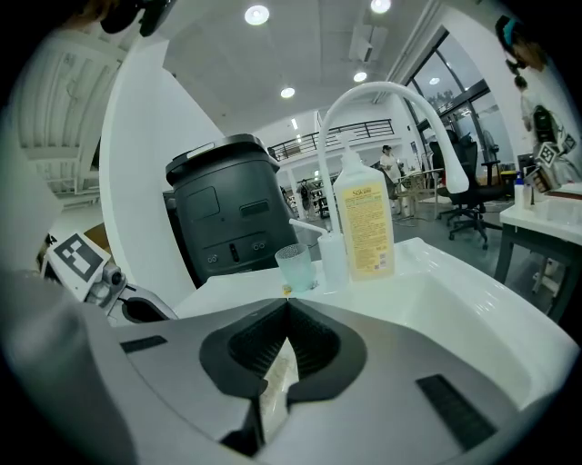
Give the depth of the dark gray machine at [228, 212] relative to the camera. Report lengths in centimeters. 55.3 centimetres
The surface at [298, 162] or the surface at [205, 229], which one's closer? the surface at [205, 229]
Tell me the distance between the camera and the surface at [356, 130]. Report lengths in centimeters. 427.5 centimetres
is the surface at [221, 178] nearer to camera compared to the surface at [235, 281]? no
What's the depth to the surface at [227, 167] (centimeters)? 53.0 centimetres
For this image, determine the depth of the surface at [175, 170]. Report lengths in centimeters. 46.7 centimetres
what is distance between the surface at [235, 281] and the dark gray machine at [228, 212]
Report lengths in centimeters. 29.2 centimetres
